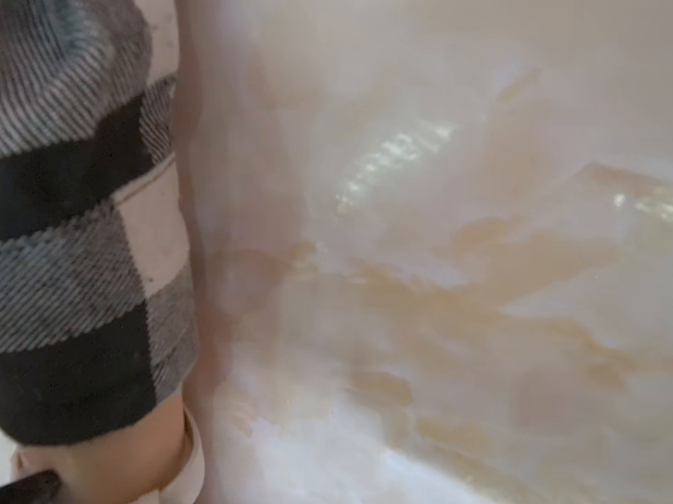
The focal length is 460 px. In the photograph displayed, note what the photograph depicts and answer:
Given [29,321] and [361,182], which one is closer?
[29,321]

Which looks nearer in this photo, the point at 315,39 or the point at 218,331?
the point at 315,39

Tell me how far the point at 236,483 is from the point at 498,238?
0.316 feet

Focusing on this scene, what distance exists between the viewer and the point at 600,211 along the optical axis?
0.094 meters

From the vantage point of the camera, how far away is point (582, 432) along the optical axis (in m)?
0.100

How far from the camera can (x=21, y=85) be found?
6.8cm

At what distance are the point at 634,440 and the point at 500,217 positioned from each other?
46mm

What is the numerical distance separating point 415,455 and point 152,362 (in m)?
0.065

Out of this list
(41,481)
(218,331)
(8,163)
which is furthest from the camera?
(218,331)

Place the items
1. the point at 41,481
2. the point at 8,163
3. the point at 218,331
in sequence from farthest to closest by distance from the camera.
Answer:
the point at 218,331, the point at 41,481, the point at 8,163

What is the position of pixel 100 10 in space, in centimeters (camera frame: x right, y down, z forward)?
(-3.9, -3.7, 7.2)

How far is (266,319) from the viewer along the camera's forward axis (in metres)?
0.119

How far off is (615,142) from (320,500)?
9.9cm

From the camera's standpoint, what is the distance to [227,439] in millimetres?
130

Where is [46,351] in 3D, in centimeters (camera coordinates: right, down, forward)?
(-5.6, 1.8, 7.8)

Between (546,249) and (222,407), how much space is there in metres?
0.089

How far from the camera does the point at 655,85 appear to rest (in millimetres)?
89

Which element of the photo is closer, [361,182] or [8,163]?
[8,163]

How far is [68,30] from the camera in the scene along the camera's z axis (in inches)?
2.73

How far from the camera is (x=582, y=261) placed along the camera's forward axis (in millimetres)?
95

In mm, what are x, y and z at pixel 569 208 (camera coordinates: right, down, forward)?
(40, -7, 95)

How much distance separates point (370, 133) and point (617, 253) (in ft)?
0.161

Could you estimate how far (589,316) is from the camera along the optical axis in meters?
0.097
